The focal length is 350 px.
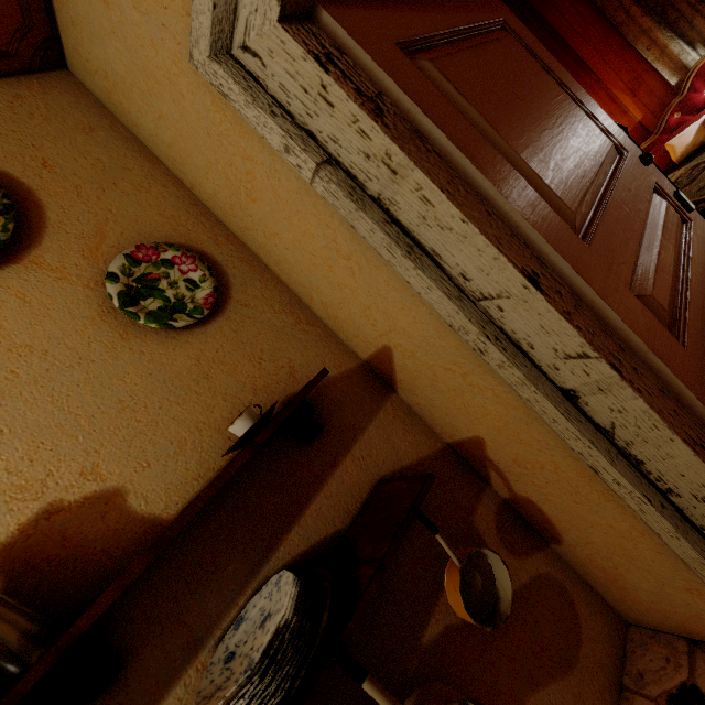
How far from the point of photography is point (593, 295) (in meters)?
0.82

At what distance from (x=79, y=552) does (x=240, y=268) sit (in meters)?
0.89

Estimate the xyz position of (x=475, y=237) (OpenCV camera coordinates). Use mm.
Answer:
(269, -252, 771)

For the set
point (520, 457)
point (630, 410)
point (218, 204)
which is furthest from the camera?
point (218, 204)

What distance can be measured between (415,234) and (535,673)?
1.42 m

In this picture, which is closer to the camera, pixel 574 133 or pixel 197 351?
pixel 197 351

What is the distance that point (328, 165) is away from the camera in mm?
852

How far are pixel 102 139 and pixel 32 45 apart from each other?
0.32m

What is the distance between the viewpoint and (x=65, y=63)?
1230 millimetres

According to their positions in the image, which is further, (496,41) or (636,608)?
(636,608)

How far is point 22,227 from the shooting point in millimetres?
988

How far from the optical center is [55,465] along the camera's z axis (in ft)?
2.71

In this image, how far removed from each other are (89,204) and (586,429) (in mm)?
1564

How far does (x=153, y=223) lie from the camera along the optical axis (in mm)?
1161

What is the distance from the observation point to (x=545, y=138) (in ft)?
3.41

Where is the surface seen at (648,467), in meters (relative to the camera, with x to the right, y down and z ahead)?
(0.74, 0.29, 0.88)

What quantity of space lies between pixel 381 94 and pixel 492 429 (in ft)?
3.19

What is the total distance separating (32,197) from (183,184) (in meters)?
0.43

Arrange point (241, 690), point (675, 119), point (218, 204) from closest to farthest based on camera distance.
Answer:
1. point (241, 690)
2. point (218, 204)
3. point (675, 119)

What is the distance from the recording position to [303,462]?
1073 mm

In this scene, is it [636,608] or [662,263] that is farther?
[636,608]

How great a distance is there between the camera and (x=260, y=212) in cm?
113

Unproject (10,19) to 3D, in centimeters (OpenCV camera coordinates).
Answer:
(-101, -99, 104)
